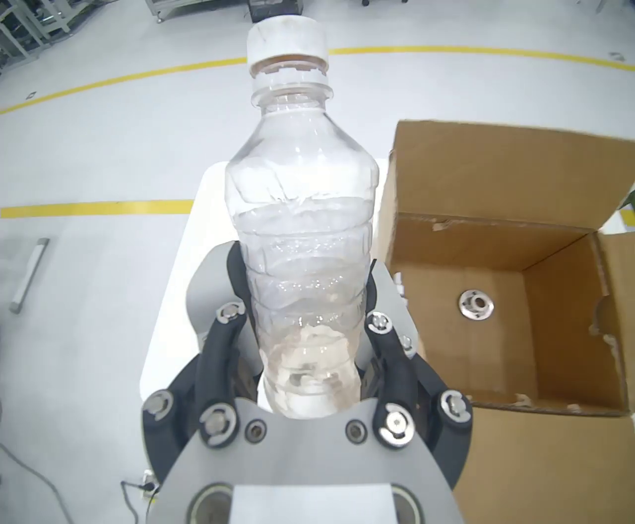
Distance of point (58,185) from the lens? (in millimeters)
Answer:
1544 millimeters.
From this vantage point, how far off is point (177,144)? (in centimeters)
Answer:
156.0 centimeters.
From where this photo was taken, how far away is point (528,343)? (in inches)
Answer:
15.4 inches.
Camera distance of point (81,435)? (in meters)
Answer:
0.953 meters.
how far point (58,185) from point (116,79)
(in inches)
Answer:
47.5 inches.
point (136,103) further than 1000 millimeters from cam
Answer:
Yes.
